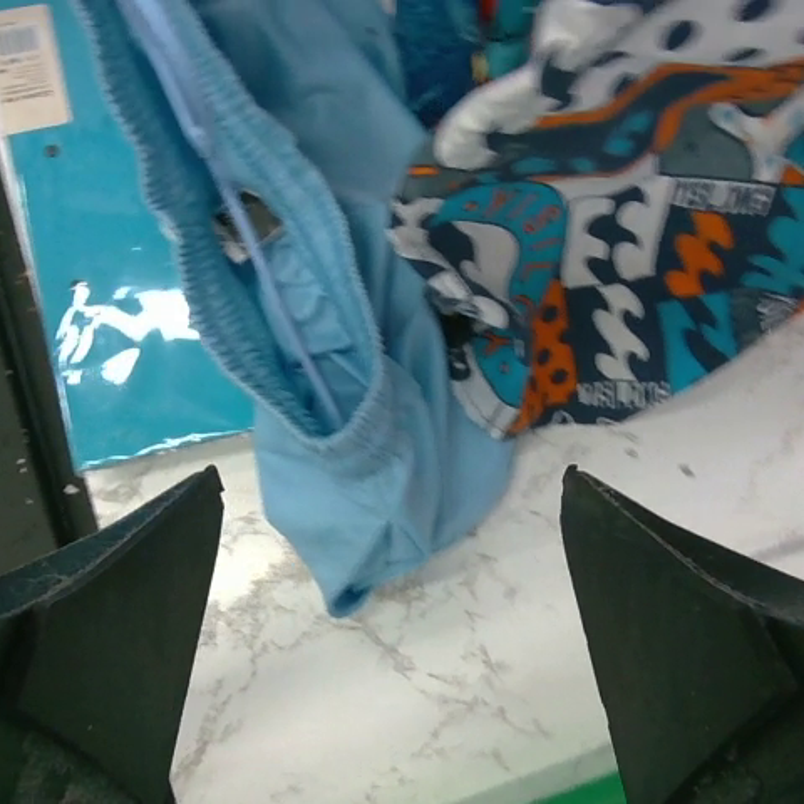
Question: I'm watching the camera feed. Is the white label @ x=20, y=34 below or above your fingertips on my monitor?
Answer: Above.

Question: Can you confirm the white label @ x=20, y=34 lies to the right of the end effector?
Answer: No.

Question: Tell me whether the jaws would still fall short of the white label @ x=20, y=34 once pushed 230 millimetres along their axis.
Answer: Yes.

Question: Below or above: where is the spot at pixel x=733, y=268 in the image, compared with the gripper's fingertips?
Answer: Above.

